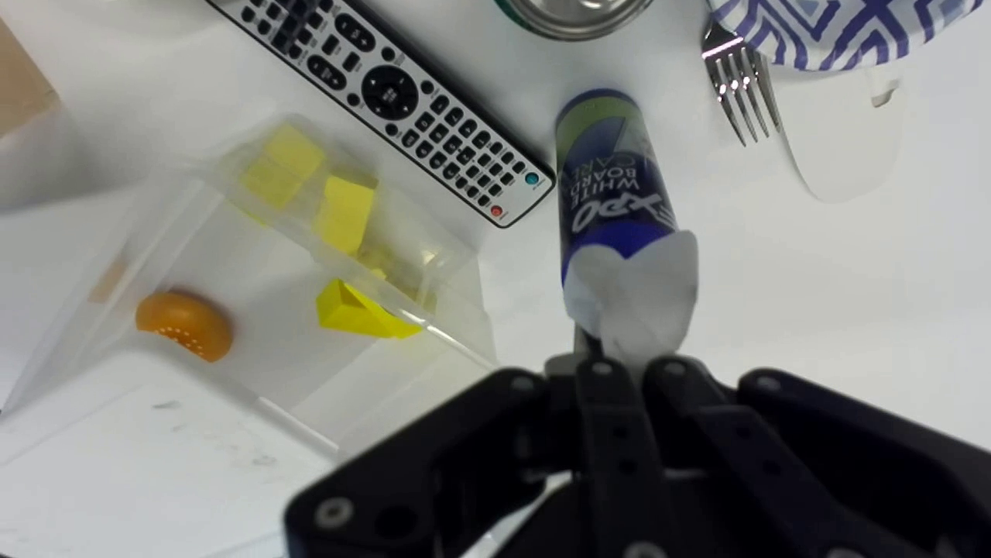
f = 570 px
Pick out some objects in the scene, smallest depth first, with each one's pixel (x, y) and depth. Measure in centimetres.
1. remote control: [346, 51]; 28.7 cm
2. metal fork: [735, 70]; 29.5 cm
3. yellow block: [289, 158]; 31.0 cm
4. brown cardboard box: [25, 93]; 31.6 cm
5. yellow block: [341, 222]; 34.8 cm
6. yellow block: [340, 306]; 38.7 cm
7. clear plastic container: [197, 229]; 38.9 cm
8. orange toy: [189, 321]; 41.6 cm

